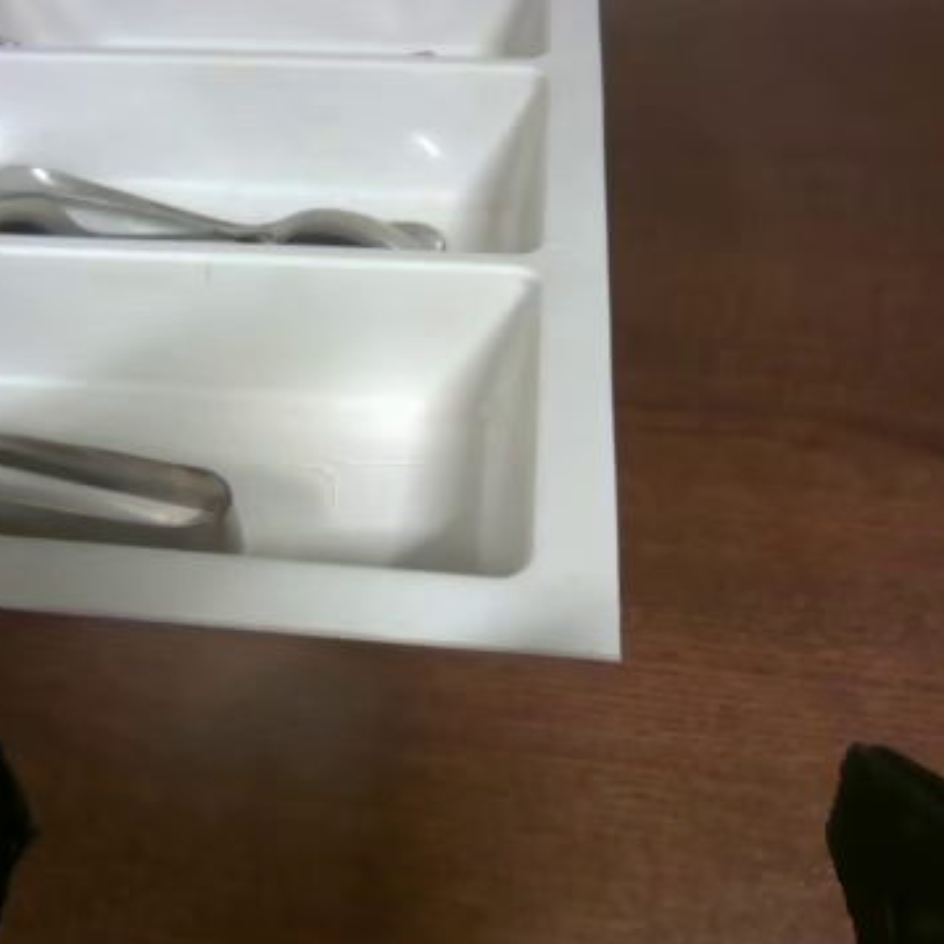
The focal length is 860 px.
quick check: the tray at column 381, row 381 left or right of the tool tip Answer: left
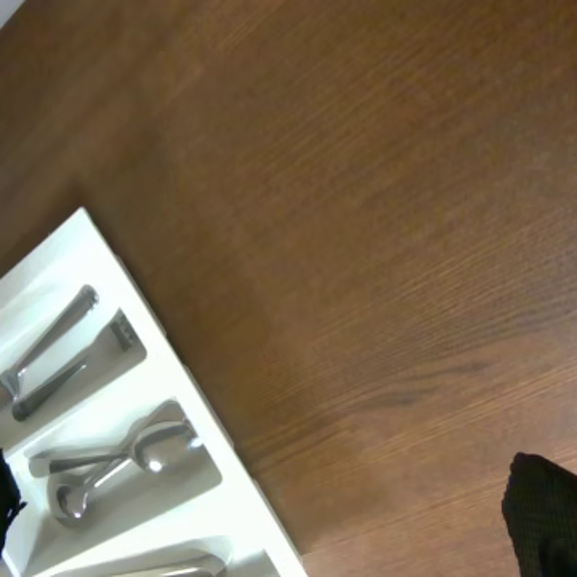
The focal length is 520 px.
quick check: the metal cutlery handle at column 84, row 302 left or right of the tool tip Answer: left
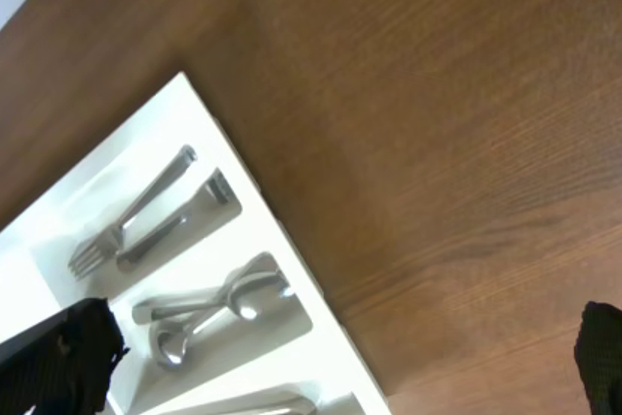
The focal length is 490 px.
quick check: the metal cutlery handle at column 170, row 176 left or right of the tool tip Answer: left
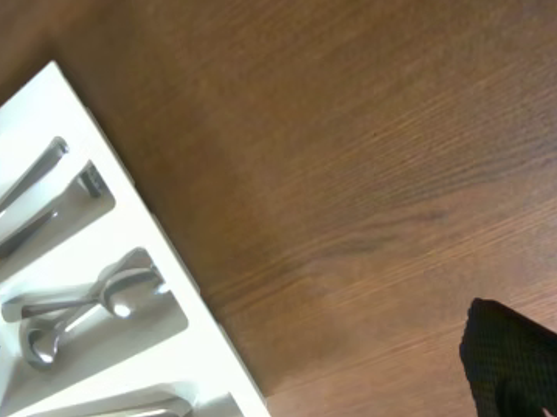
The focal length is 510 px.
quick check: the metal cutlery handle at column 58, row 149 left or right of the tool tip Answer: left
